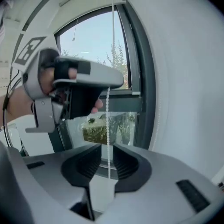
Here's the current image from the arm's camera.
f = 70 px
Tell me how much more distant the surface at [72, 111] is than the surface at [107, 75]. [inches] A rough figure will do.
1 inch
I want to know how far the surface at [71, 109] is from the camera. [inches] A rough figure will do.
5 inches
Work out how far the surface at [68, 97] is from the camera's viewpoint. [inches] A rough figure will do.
5 inches
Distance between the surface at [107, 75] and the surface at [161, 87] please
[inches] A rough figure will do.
7 inches
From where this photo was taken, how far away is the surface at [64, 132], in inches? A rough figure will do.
24 inches
